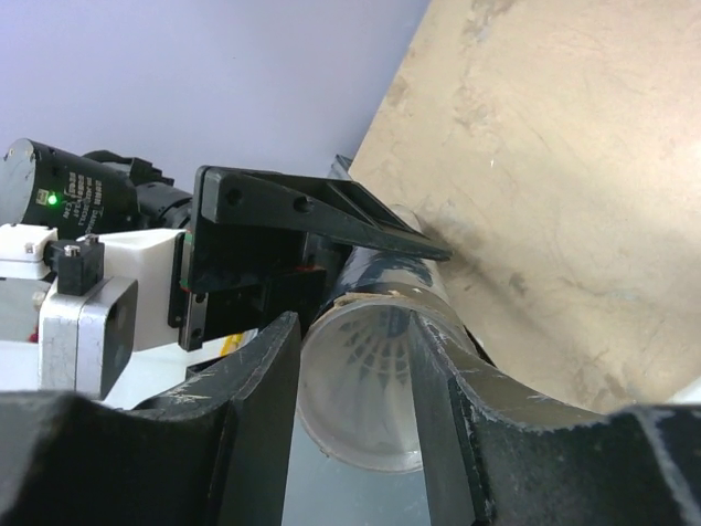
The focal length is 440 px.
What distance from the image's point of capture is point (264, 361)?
0.097m

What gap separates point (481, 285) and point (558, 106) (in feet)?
0.588

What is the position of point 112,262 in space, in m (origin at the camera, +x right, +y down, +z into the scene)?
(-0.102, 0.000, 0.186)

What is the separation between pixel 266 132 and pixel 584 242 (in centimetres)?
50.9

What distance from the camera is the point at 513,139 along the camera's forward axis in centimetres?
43.0

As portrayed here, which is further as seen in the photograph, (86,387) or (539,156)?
(539,156)

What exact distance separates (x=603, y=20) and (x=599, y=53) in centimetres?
3.1

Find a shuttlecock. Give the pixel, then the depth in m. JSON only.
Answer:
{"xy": [368, 351], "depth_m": 0.182}

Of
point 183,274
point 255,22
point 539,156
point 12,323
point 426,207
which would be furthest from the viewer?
point 12,323

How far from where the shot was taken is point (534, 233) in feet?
1.266

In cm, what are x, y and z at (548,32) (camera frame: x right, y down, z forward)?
(19.3, -22.5, 42.0)

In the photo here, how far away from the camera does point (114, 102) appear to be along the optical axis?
1.976 feet

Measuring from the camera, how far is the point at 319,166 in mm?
755

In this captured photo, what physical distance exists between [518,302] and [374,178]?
0.328m

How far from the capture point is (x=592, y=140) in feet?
1.166

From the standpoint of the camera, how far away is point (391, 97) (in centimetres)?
65.4

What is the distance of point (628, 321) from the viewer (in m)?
0.302

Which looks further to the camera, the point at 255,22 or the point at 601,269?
the point at 255,22
